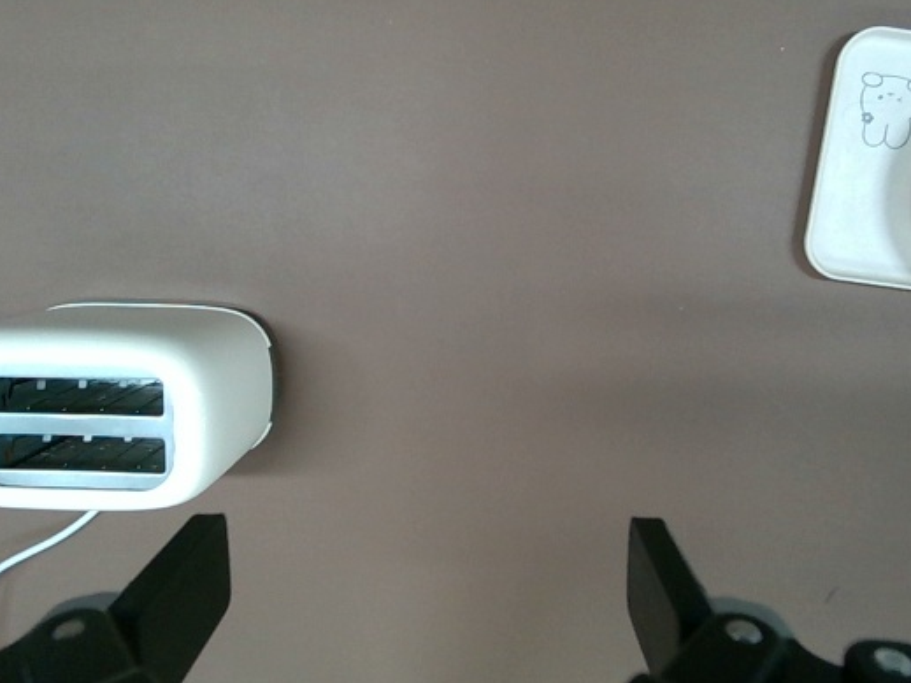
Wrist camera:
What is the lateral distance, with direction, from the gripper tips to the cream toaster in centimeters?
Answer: left 27.1
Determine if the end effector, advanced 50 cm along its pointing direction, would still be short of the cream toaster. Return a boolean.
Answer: False
